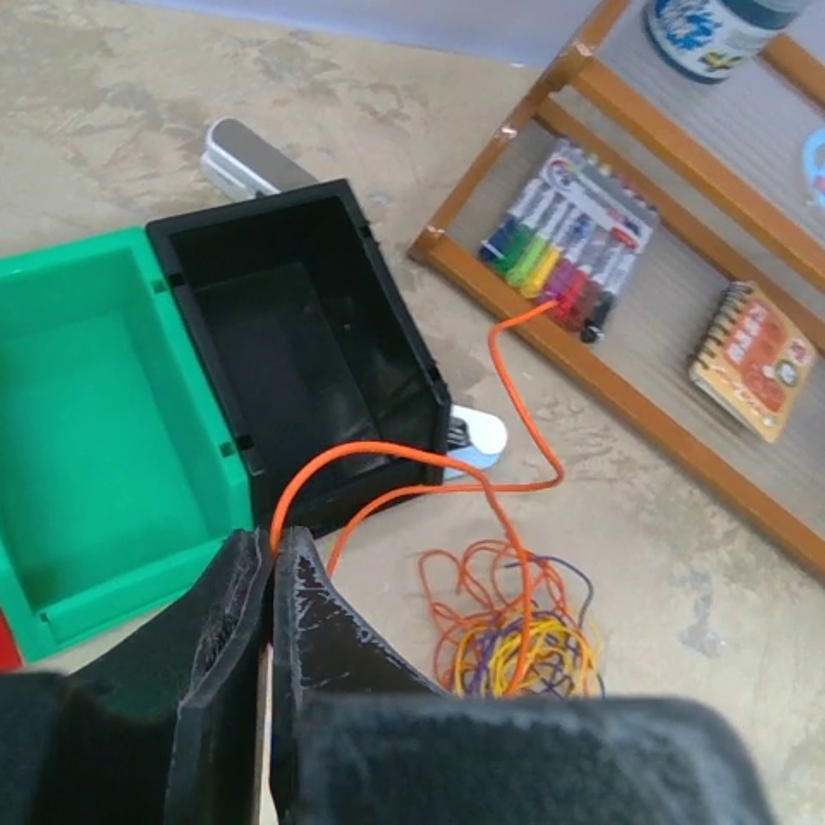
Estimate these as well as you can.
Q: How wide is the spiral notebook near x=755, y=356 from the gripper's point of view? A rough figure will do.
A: 9 cm
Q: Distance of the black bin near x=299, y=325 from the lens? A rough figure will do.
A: 47 cm
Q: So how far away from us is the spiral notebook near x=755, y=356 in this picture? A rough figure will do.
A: 54 cm
